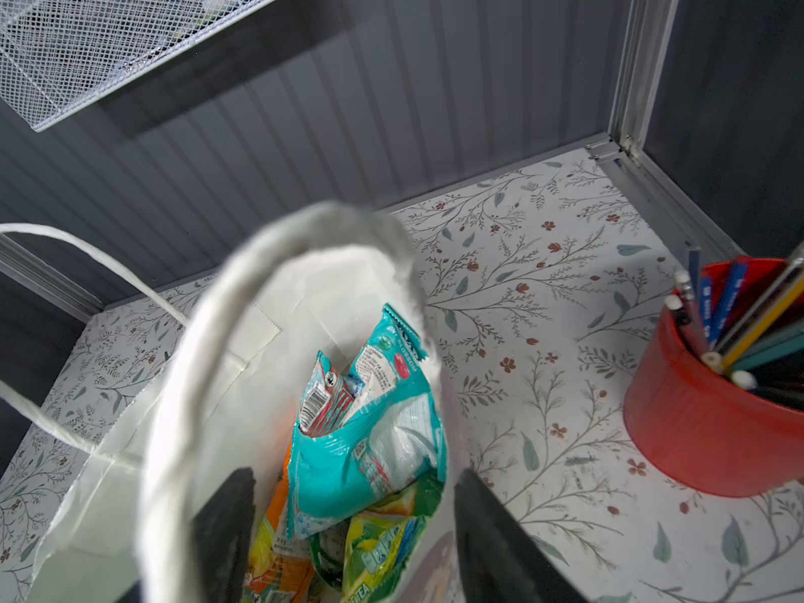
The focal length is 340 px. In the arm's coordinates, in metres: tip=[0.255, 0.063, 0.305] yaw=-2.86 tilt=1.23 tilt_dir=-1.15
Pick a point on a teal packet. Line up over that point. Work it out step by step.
Teal packet: at (353, 466)
Spot straight below the gripper: (473, 574)
Offset right in the image ≈ -0.052 m
Offset up in the image ≈ 0.047 m
Image right, in the arm's axes = (cos(yaw), sin(yaw)) = (cos(-2.86), sin(-2.86)) = (-0.961, -0.278)
Image up, in the arm's axes = (-sin(yaw), cos(yaw)) = (0.278, -0.961)
Move = offset right × image right + offset up × image up = -0.052 × (-0.961, -0.278) + 0.047 × (0.278, -0.961) = (0.063, -0.031) m
Target = tip + move = (0.255, 0.063) + (0.063, -0.031) = (0.318, 0.032) m
Length of the move = √(0.063² + (-0.031)²) = 0.070 m
Already lined up (within 0.02 m)? 0.070 ≥ 0.02, so no
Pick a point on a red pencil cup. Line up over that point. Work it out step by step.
Red pencil cup: at (724, 440)
Spot straight below the gripper: (473, 574)
Offset right in the image ≈ 0.180 m
Offset up in the image ≈ 0.051 m
Image right, in the arm's axes = (cos(yaw), sin(yaw)) = (cos(-2.86), sin(-2.86)) = (-0.961, -0.278)
Image up, in the arm's axes = (-sin(yaw), cos(yaw)) = (0.278, -0.961)
Move = offset right × image right + offset up × image up = 0.180 × (-0.961, -0.278) + 0.051 × (0.278, -0.961) = (-0.159, -0.099) m
Target = tip + move = (0.255, 0.063) + (-0.159, -0.099) = (0.096, -0.036) m
Length of the move = √((-0.159)² + (-0.099)²) = 0.187 m
Already lined up (within 0.02 m)? 0.187 ≥ 0.02, so no
